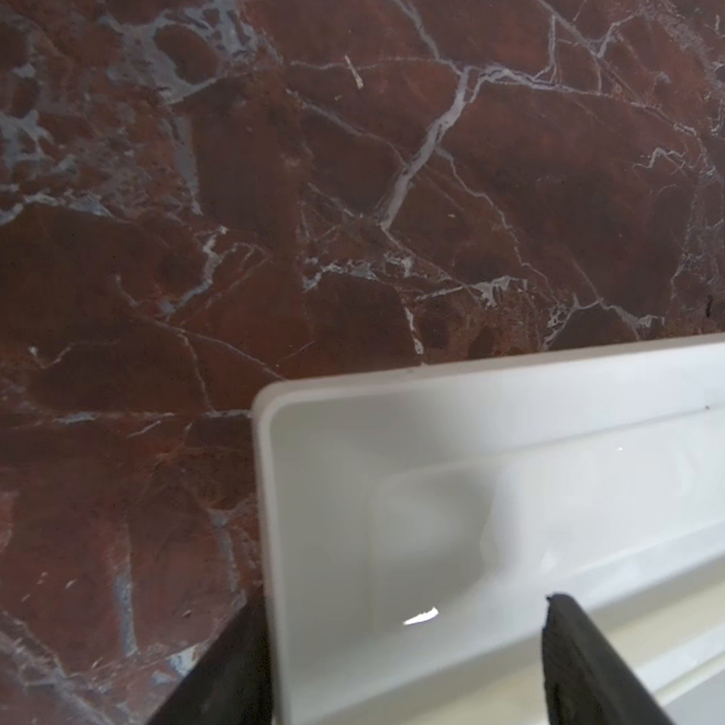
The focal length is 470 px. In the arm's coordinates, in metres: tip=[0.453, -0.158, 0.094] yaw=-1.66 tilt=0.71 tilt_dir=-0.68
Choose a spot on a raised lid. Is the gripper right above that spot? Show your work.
Raised lid: pixel (649, 460)
Going straight down, the gripper lands at: (402, 612)
Offset right in the picture ~ 0.068 m
Offset up in the picture ~ 0.027 m
Picture right, in the arm's axes = (cos(yaw), sin(yaw)) = (cos(-1.66), sin(-1.66)) = (-0.089, -0.996)
Picture up, in the arm's axes = (-sin(yaw), cos(yaw)) = (0.996, -0.089)
Move = offset right * picture right + offset up * picture up = 0.068 * (-0.089, -0.996) + 0.027 * (0.996, -0.089) = (0.021, -0.070) m
Target = tip + move = (0.453, -0.158) + (0.021, -0.070) = (0.474, -0.228) m
Distance to move = sqrt(0.021**2 + (-0.070)**2) = 0.073 m
Lined up (within 0.02 m)? 0.073 >= 0.02, so no
